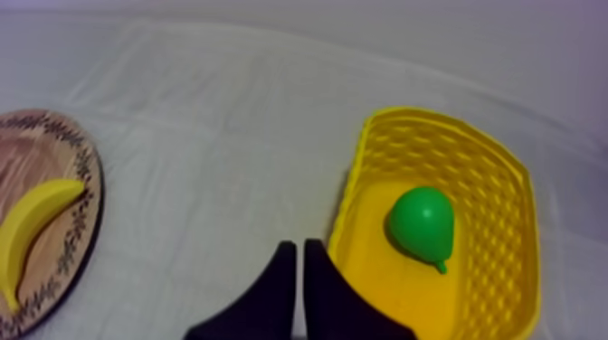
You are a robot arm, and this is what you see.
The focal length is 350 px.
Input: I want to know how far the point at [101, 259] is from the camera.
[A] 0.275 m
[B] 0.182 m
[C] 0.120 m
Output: A
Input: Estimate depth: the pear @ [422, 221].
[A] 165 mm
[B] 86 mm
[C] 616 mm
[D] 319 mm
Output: D
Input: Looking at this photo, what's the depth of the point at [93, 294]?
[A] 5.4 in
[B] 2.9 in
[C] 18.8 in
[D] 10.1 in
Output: D
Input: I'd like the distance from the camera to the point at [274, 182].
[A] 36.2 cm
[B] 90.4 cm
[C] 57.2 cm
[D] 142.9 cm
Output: A
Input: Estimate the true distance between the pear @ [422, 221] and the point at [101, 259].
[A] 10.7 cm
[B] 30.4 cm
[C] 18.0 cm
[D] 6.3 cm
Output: B
